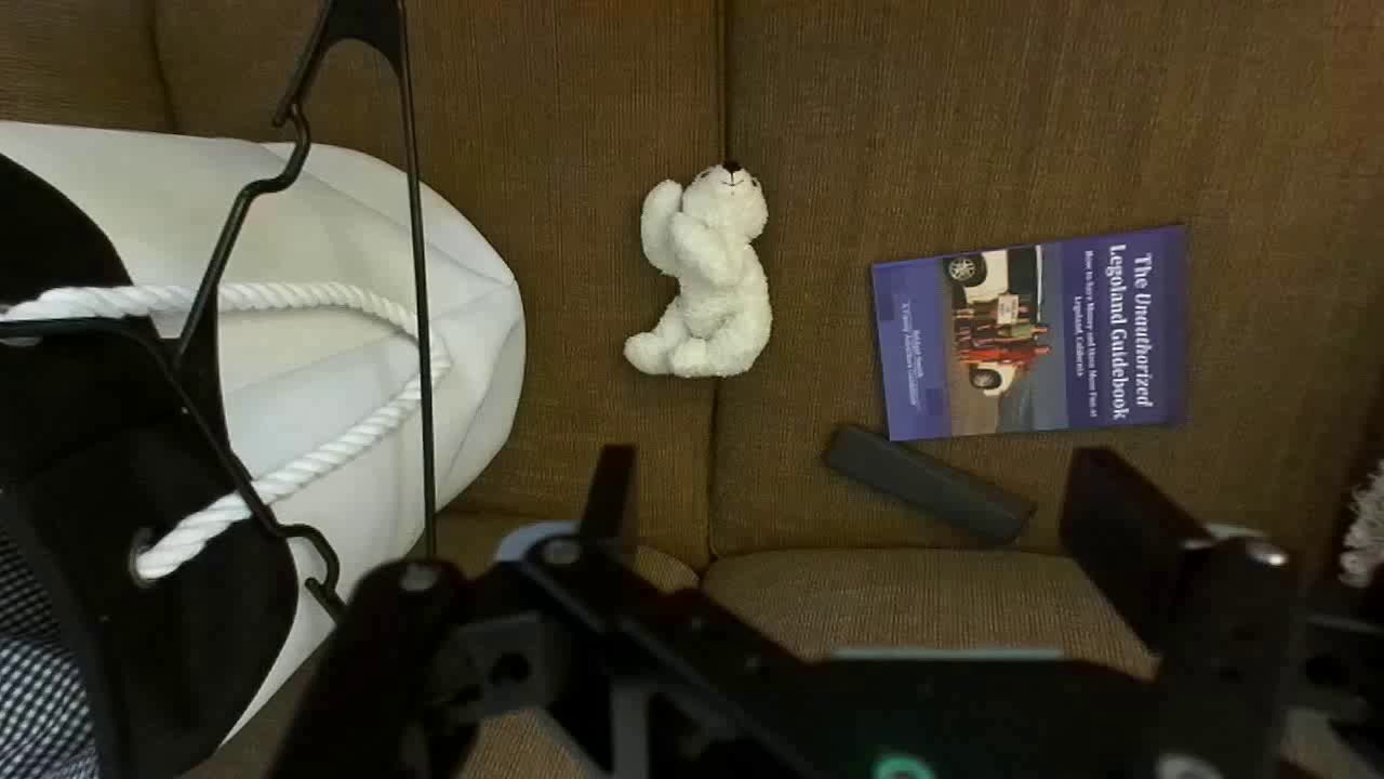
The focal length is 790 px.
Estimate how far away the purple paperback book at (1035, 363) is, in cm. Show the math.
True size ~ 15.3 cm
Edges: (1028, 245), (1040, 432)
Apparent size = sqrt((1040 - 1028)**2 + (432 - 245)**2) = 187 px
Depth = focal length * true size / apparent size = 790 * 15.3 / 187 = 64.6 cm
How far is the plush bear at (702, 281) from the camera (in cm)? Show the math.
True size ~ 17.4 cm
Edges: (693, 378), (715, 164)
Apparent size = sqrt((715 - 693)**2 + (378 - 164)**2) = 215 px
Depth = focal length * true size / apparent size = 790 * 17.4 / 215 = 63.9 cm
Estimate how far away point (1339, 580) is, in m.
0.619
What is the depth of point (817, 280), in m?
0.666
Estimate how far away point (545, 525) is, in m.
0.773
